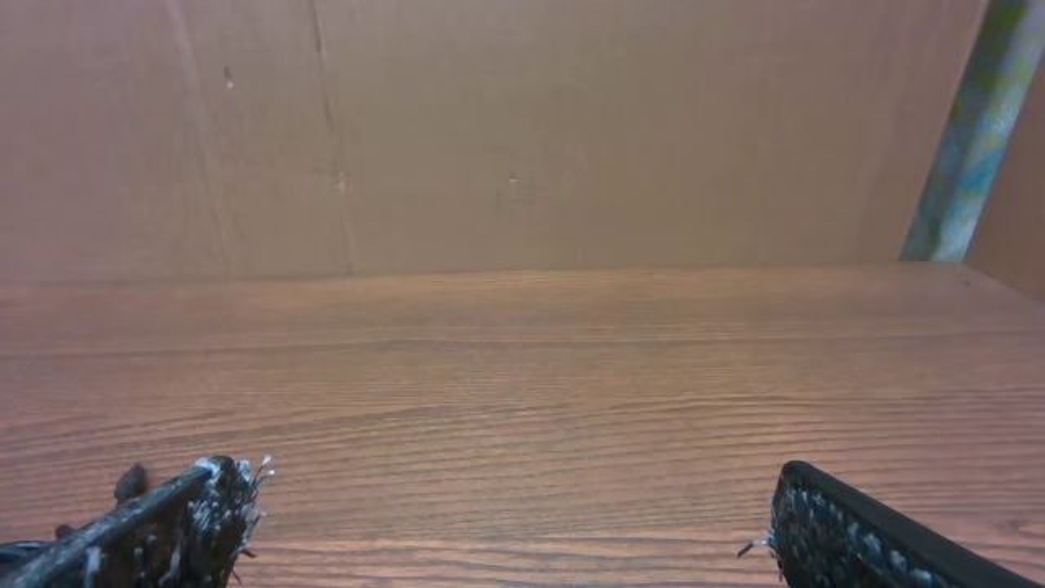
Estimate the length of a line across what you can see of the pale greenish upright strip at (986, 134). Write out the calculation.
Real size ≈ 7.1 cm
Edge pixels: (947, 121), (1009, 143)
Size in pixels = √((1009 − 947)² + (143 − 121)²) = 66 px
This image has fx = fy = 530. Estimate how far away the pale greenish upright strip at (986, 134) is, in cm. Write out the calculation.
Depth = focal length × real size ÷ size in pixels = 530 × 7.1 ÷ 66 = 57.0 cm
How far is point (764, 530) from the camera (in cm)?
30.0
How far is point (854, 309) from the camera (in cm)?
53.8
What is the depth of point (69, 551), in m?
0.061
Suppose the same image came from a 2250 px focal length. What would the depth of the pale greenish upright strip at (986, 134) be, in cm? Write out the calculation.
Depth = focal length × real size ÷ size in pixels = 2250 × 7.1 ÷ 66 = 242.0 cm
